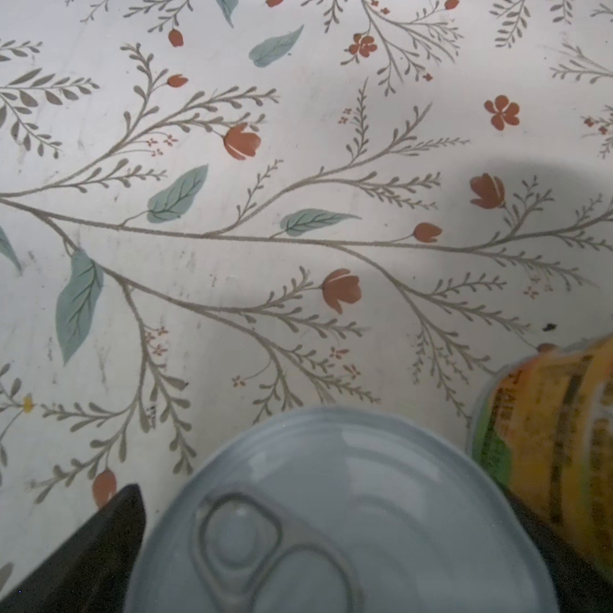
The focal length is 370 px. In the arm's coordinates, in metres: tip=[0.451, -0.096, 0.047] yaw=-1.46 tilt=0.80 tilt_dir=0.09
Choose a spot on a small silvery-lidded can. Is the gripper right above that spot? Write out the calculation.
Small silvery-lidded can: at (342, 540)
Where the gripper would land: (307, 507)
Gap right in the image ≈ 0.006 m
Gap up in the image ≈ 0.000 m
Image right, in the arm's axes = (cos(yaw), sin(yaw)) = (cos(-1.46), sin(-1.46)) = (0.111, -0.994)
Image up, in the arm's axes = (-sin(yaw), cos(yaw)) = (0.994, 0.111)
Move = gap right * image right + gap up * image up = 0.006 * (0.111, -0.994) + 0.000 * (0.994, 0.111) = (0.001, -0.006) m
Target = tip + move = (0.451, -0.096) + (0.001, -0.006) = (0.452, -0.102) m
Length of the move = sqrt(0.001^2 + (-0.006)^2) = 0.006 m
Lined up (within 0.02 m)? 0.006 < 0.02, so yes
